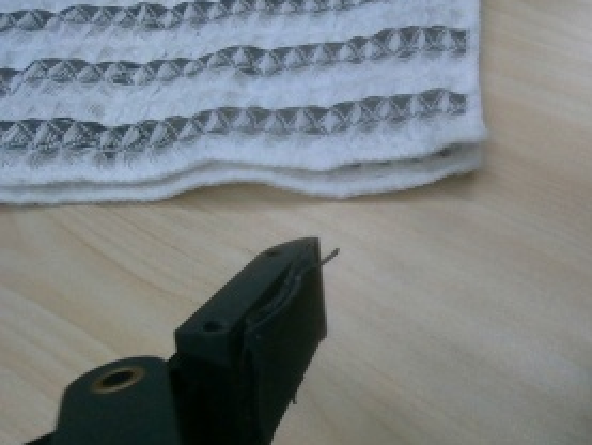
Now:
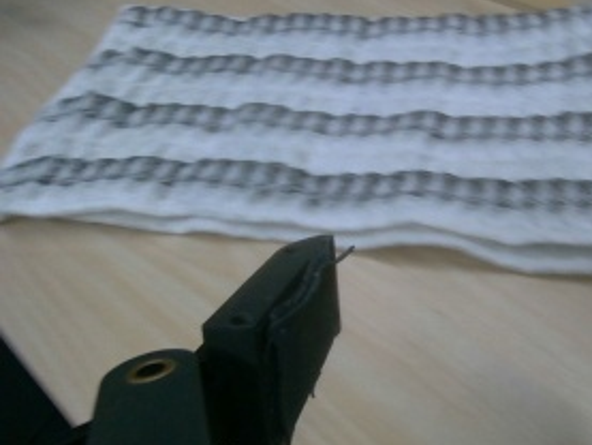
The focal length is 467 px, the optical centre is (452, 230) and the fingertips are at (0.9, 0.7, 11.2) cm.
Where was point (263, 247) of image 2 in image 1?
[57, 211]
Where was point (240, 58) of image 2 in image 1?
[28, 14]
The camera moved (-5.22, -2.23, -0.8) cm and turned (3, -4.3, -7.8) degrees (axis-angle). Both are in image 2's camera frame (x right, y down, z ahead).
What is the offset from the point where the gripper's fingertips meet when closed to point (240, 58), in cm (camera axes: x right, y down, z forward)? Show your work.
In image 1: (28, 14)
Lens distortion: small
With the camera's turn undone = (28, 14) rotated by (-3, 4.3, 7.8) degrees = (125, 6)
Disparity in x = 125 − 240 = -115 px
Pixels from centre = 125 − 452 = -327 px
Depth = (focal length × move right − pixels from centre × move ahead) / disparity = (467 × (-5.22) − (-327) × (-0.8)) / (-115) = (-2437.74 − 261.6) / (-115) = -2699.34 / (-115) = 23.5 cm
Right of the camera = (x − centre x) × depth / focal length = (240 − 452) × 23.5 / 467 = -10.7 cm
Down from the camera = (y − centre y) × depth / focal length = (58 − 230) × 23.5 / 467 = -8.7 cm
Offset = (right, down, depth) − fingertips = (-10.7, -8.7, 23.5) − (0.9, 0.7, 11.2) = (-11.6, -9.4, 12.3) cm
If I closed now, would that point be between the fingertips? no
